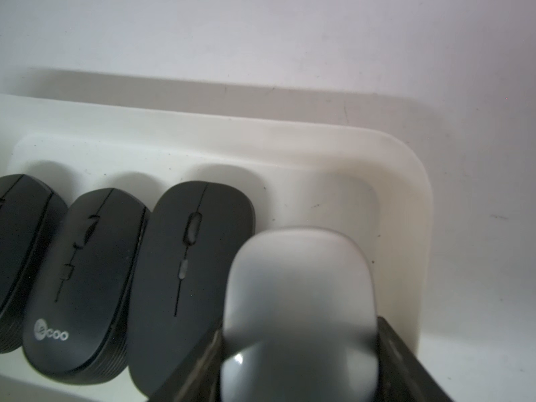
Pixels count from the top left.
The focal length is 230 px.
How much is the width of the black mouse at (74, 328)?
50 millimeters.
